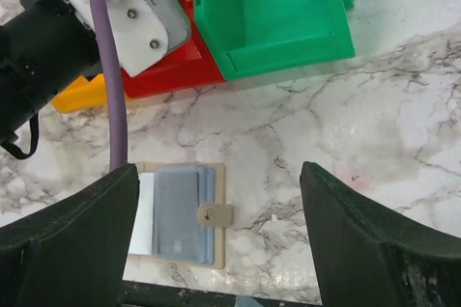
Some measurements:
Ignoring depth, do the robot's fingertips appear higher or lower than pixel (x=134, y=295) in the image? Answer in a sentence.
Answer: In the image, the robot's fingertips appear higher than pixel (x=134, y=295).
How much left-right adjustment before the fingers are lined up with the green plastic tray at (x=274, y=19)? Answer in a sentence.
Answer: My estimate is 4.9 cm to the right.
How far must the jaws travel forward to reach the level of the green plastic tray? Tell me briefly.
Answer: 23.7 cm from the fingertips.
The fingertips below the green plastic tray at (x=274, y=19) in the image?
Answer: Yes.
